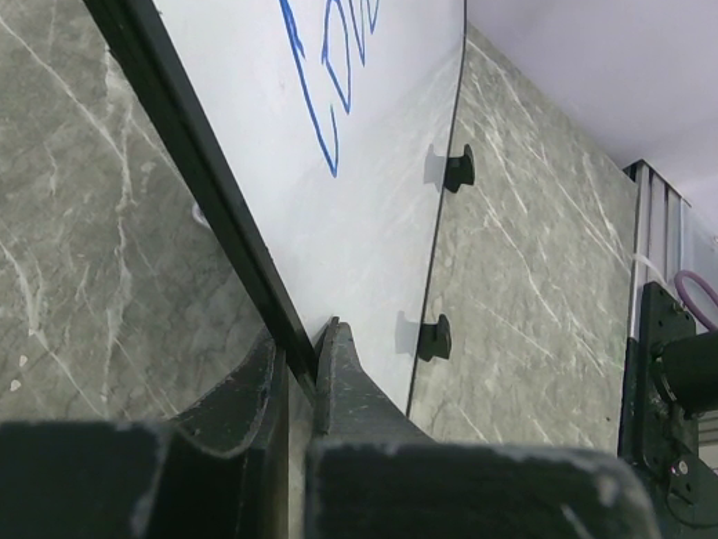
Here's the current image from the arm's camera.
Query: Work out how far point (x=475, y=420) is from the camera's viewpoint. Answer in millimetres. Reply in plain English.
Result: Depth: 351 mm.
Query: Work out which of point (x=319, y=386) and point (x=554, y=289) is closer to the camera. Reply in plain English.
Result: Point (x=319, y=386), I think.
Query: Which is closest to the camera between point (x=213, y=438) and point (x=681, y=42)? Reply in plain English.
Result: That's point (x=213, y=438).
